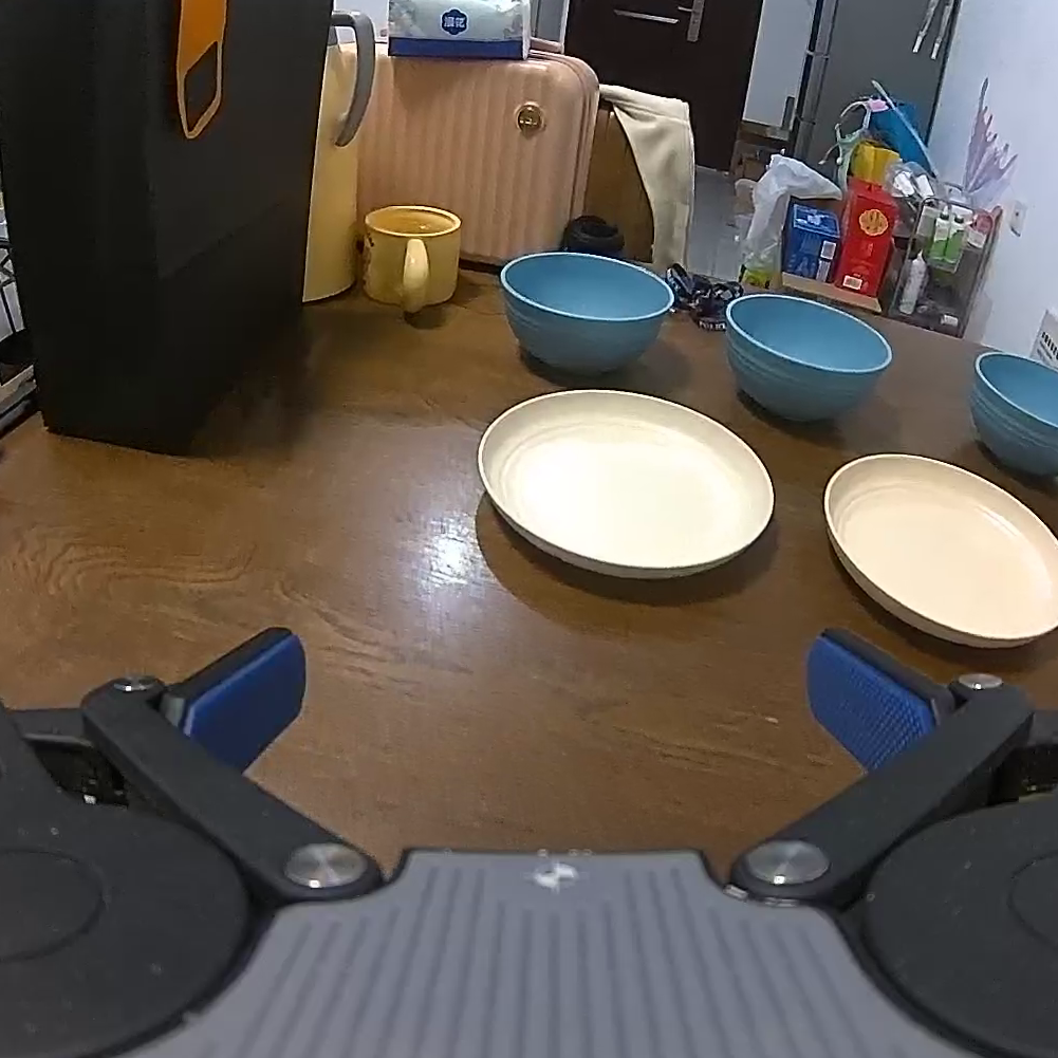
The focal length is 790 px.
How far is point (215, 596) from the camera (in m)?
0.415
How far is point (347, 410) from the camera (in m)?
0.595
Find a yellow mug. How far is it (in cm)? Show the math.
Position in the image: (412, 243)
Opposite edges: (366, 260), (458, 260)
Size in pixels = 458 - 366 = 92 px
Physical size: about 9.1 cm
Distance = focal length * physical size / size in pixels = 790 * 9.1 / 92 = 78.1 cm
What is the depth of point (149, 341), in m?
0.470
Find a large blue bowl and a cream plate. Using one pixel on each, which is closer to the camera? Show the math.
Large blue bowl: pixel (582, 334), depth: about 62.6 cm
Cream plate: pixel (617, 482), depth: about 54.6 cm
Depths: 54.6 < 62.6
Closer: cream plate
